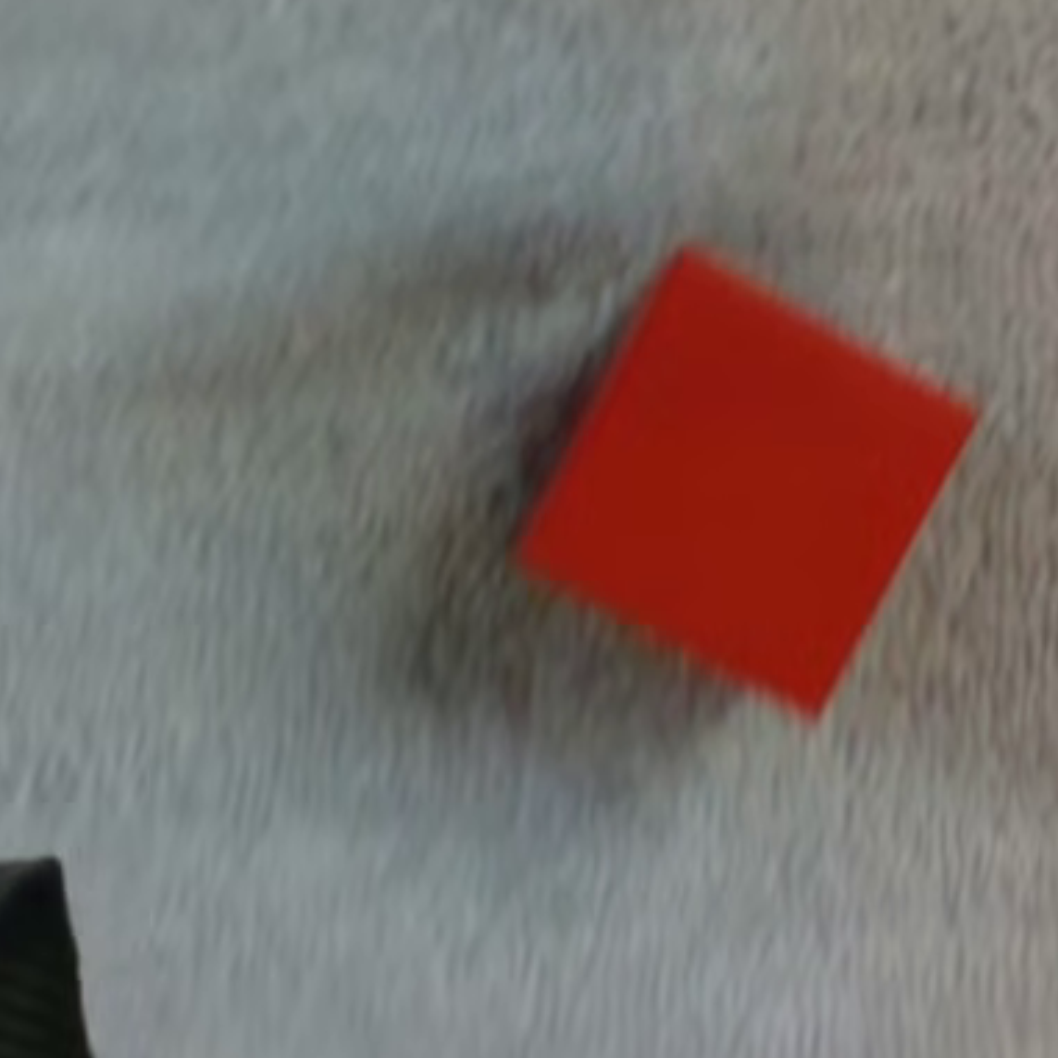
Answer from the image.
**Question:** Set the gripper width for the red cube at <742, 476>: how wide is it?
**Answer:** I'd say 4.0 centimetres.

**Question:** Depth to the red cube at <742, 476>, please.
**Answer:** Somewhere near 19.0 centimetres.

